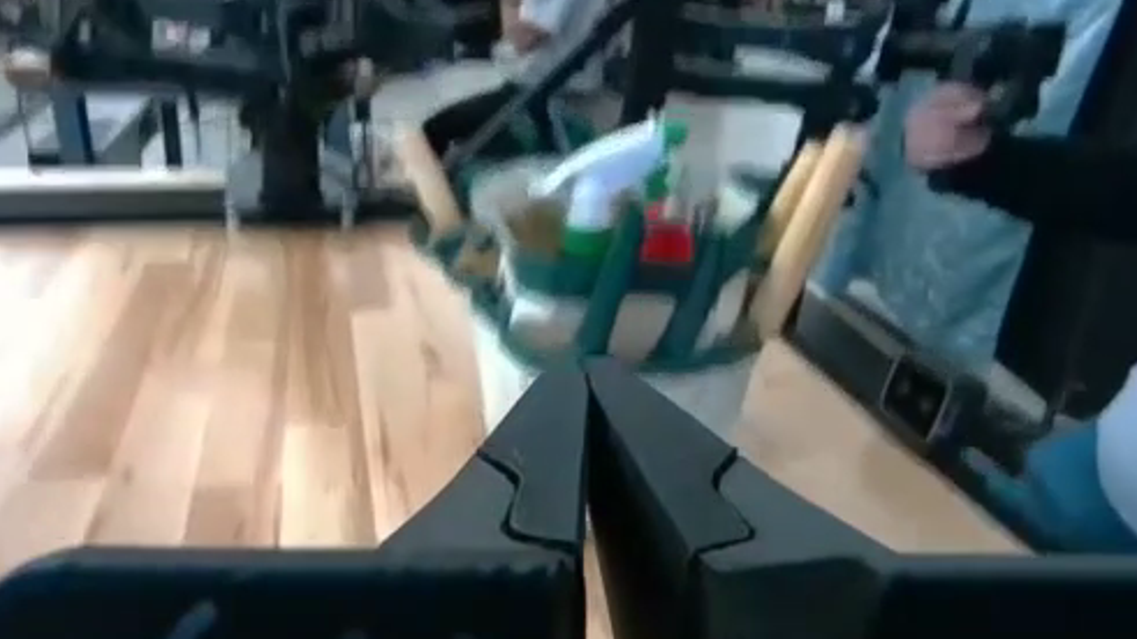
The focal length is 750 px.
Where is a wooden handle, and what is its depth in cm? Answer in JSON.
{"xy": [837, 170], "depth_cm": 32.8}
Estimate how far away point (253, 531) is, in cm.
34.8
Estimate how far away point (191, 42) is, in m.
0.71
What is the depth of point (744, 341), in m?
0.34
